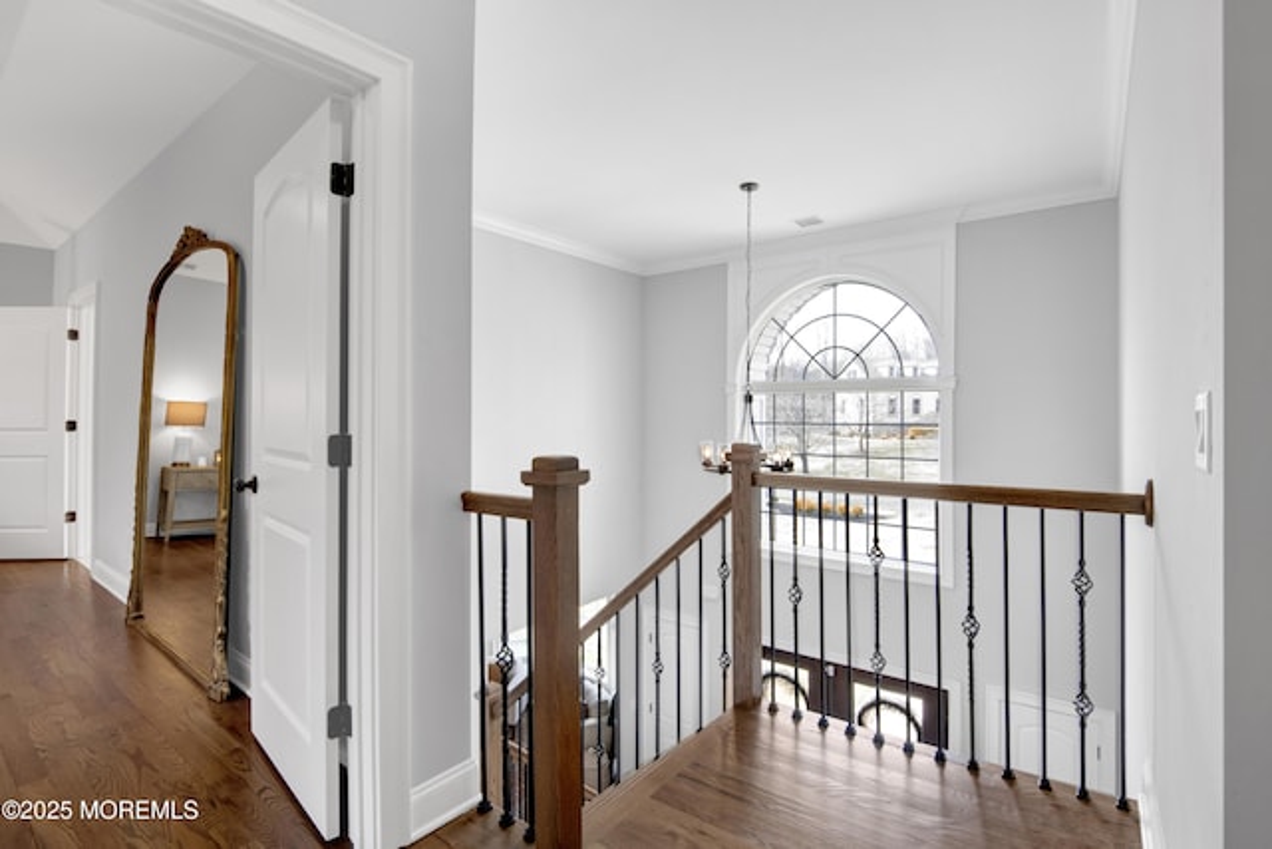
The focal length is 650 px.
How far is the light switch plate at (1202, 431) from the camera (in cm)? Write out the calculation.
Opposite edges: (1203, 391), (1202, 471)
True span: about 12.7 cm
Span in pixels = sqrt((1203 - 1202)^2 + (471 - 391)^2) = 80 px
Depth = focal length * true span / span in pixels = 650 * 12.7 / 80 = 103.2 cm
